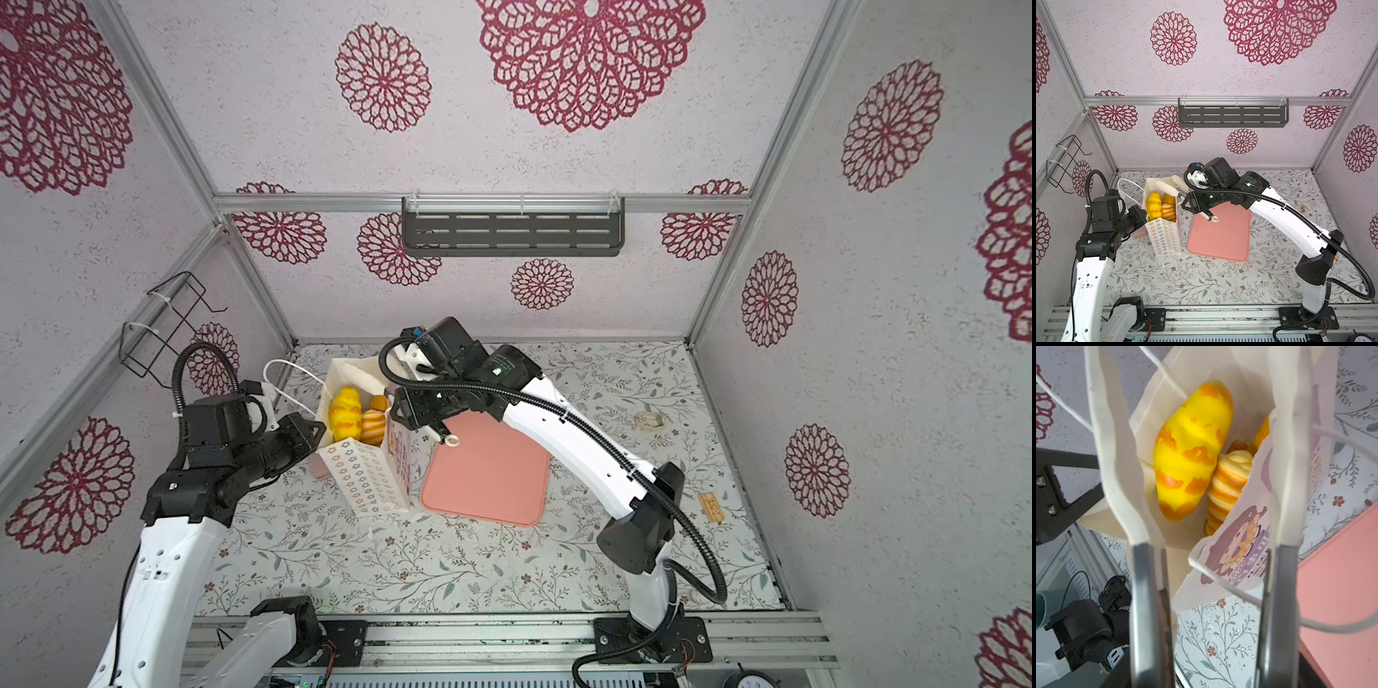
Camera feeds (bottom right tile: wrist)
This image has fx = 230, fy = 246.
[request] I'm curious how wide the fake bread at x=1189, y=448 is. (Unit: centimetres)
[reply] 5.9 centimetres
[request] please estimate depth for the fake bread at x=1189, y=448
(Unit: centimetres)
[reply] 20.8 centimetres
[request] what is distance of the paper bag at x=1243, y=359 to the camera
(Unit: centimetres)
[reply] 21.5 centimetres
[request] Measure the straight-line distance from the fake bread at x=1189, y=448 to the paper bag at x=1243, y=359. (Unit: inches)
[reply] 3.7 inches
